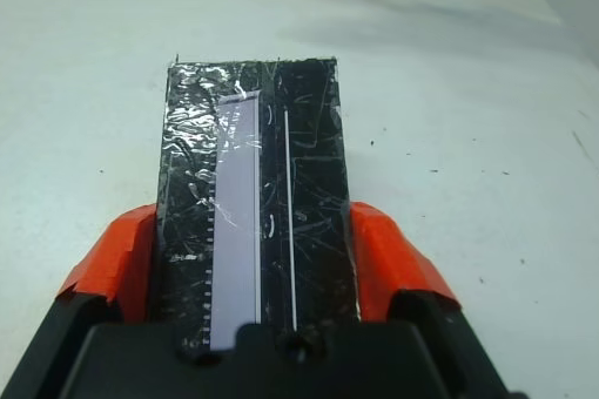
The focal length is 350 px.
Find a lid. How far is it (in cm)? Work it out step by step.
Pixel: (250, 187)
Edges: (157, 209), (349, 203)
Span in pixels = sqrt((349 - 157)**2 + (209 - 203)**2) = 192 px
True span ~ 6.2 cm
Distance = focal length * true span / span in pixels = 350 * 6.2 / 192 = 11.3 cm
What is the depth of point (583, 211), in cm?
17.3
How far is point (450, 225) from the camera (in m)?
0.164
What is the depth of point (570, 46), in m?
0.259
